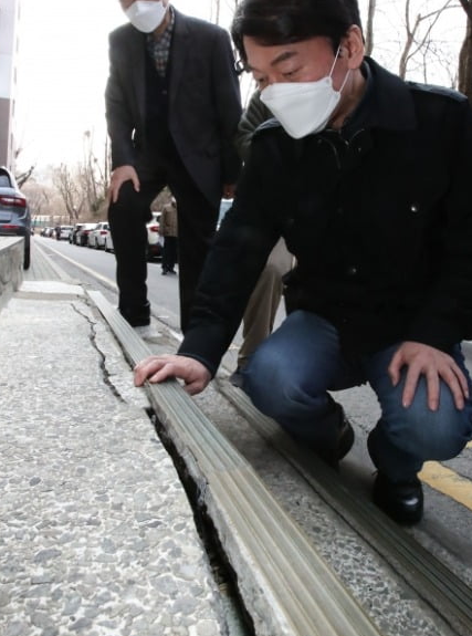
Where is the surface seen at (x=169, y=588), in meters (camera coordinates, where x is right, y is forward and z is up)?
(-0.10, 0.89, -0.41)

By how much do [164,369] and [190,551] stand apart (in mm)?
715

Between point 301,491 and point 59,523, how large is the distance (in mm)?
662

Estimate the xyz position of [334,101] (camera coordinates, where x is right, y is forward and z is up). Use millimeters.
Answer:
(257, 1546, 563)

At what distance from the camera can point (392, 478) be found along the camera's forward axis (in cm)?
164

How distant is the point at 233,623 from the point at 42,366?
137 centimetres

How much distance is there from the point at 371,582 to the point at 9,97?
47.0 m

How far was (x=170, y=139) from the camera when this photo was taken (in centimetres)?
309

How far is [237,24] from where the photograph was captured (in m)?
1.55

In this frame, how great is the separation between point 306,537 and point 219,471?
262 mm

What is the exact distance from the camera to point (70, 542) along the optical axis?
1.00m

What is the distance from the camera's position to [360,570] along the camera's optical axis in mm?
1154

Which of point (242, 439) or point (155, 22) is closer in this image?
point (242, 439)

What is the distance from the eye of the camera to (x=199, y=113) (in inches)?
118

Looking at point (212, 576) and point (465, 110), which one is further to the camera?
point (465, 110)

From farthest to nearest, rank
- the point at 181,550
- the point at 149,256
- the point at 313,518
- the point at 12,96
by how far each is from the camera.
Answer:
the point at 12,96
the point at 149,256
the point at 313,518
the point at 181,550

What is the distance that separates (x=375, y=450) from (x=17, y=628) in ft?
3.70

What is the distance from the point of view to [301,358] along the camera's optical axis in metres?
1.67

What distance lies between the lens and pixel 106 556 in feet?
3.17

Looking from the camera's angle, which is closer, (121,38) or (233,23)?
(233,23)

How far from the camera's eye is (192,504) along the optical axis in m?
1.20

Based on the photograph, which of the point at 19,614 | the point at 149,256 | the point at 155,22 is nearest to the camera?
the point at 19,614

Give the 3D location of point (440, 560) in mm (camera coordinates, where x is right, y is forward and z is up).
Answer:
(501, 1402, -594)
